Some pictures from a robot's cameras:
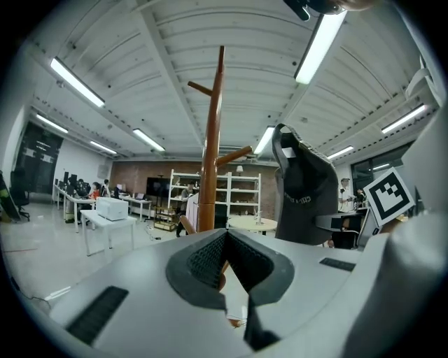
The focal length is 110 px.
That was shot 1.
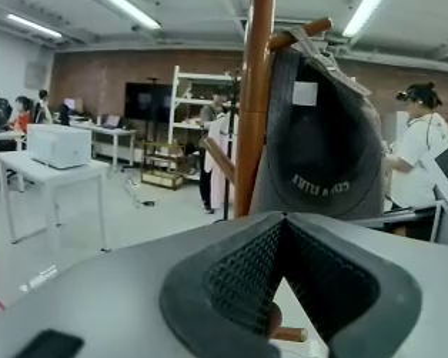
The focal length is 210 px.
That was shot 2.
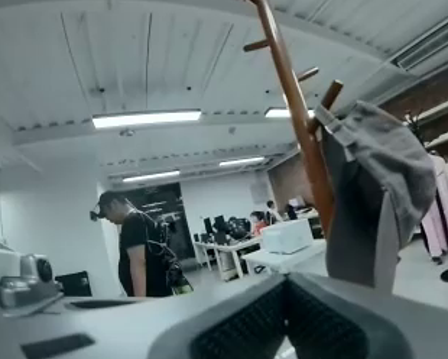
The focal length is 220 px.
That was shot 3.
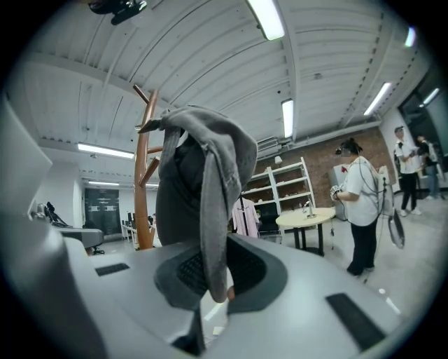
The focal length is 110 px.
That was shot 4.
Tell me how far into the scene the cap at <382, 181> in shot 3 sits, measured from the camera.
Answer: 0.6 feet
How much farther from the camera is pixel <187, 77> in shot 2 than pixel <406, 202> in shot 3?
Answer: 11.2 feet
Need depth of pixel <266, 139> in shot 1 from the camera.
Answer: 7.2 feet
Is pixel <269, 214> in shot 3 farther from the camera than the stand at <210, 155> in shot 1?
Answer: Yes
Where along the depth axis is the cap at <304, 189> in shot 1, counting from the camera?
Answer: 0.6 feet
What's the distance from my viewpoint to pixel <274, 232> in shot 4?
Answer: 8.4 feet
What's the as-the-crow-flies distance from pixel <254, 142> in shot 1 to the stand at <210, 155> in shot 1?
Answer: 10.4 feet
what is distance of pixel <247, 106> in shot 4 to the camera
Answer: 5.7 feet
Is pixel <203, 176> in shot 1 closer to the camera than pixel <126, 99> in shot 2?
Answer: Yes
